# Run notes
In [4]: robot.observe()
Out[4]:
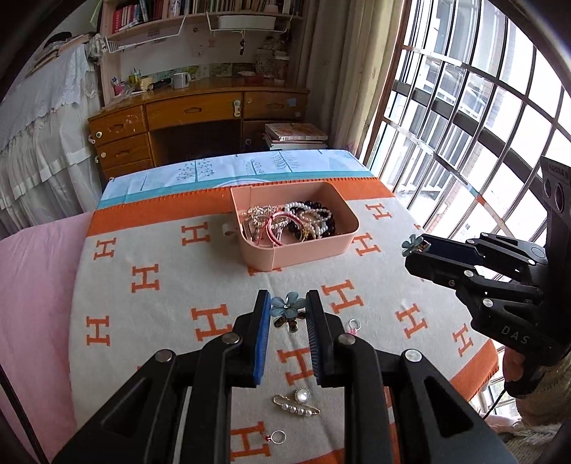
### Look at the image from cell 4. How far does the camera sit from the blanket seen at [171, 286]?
It's about 10.4 inches away.

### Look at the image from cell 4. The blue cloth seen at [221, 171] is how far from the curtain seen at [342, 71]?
Approximately 28.4 inches.

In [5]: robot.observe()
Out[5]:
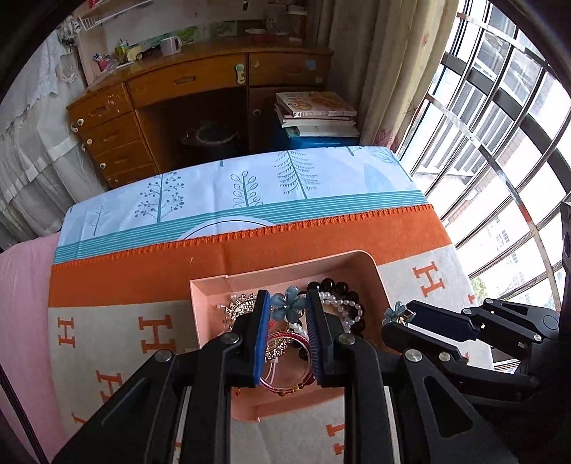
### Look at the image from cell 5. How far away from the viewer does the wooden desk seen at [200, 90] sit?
Somewhere near 26.4 inches.

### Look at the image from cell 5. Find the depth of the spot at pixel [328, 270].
Depth: 9.0 inches.

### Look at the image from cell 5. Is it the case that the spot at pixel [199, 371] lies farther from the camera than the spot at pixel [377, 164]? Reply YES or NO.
NO

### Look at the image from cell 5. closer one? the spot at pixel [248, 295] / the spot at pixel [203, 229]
Going with the spot at pixel [248, 295].

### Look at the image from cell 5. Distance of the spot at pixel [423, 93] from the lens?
14.6 inches or so.

